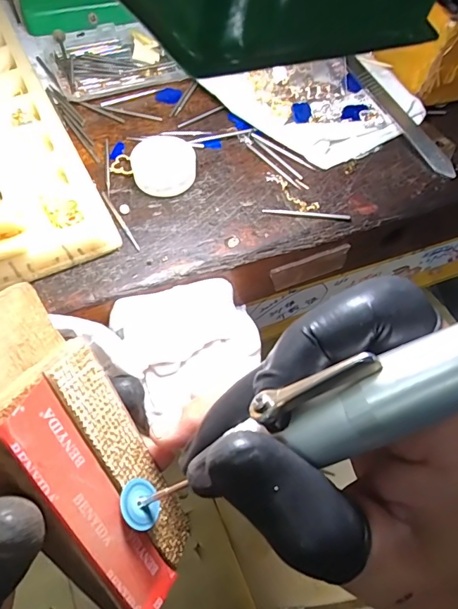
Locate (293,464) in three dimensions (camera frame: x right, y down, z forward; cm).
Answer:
(1.6, 4.1, 10.9)

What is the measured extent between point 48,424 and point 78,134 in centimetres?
17.2

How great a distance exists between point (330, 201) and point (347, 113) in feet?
0.218

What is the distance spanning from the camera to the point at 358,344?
115mm

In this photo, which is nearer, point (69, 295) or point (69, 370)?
point (69, 370)

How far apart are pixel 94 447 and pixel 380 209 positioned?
0.573 ft

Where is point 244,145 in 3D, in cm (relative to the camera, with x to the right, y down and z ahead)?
(0.9, -9.0, 24.1)

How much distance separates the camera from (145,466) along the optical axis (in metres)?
0.170

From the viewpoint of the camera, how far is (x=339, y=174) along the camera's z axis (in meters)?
0.231

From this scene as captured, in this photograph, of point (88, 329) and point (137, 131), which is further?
point (137, 131)

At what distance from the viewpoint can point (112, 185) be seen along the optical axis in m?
0.222

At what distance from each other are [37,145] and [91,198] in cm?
4.5

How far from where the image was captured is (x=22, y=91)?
0.235m

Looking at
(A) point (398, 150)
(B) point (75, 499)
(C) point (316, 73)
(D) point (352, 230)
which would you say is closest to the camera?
(B) point (75, 499)

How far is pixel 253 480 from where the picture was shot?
0.352 feet

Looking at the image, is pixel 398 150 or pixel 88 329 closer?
pixel 88 329

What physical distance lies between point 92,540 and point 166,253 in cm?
12.0

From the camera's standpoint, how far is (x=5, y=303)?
14.3cm

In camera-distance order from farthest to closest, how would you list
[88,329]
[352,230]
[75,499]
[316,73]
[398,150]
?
[316,73], [398,150], [352,230], [88,329], [75,499]

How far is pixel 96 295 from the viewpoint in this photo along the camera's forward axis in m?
0.190

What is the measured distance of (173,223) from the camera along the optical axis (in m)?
0.212

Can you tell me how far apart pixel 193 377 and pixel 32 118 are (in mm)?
167

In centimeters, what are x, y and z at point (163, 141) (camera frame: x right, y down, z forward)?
(-3.4, -8.4, 21.9)
